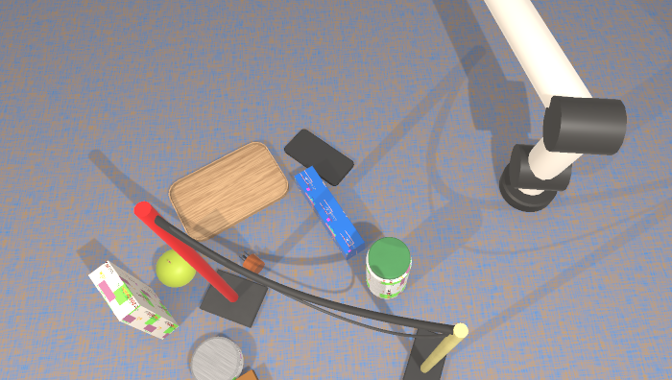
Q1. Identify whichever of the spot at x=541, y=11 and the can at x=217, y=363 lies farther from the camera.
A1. It would be the spot at x=541, y=11.

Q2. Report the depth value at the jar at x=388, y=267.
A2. Estimated at 83.7 centimeters.

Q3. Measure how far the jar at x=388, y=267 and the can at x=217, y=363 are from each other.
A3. approx 34.0 centimeters

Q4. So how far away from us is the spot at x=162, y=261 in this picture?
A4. Maybe 94.8 centimeters.

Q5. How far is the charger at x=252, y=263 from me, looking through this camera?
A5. The camera is 96.8 centimeters from the charger at x=252, y=263.

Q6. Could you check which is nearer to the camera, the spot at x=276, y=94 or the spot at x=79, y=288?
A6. Going with the spot at x=79, y=288.

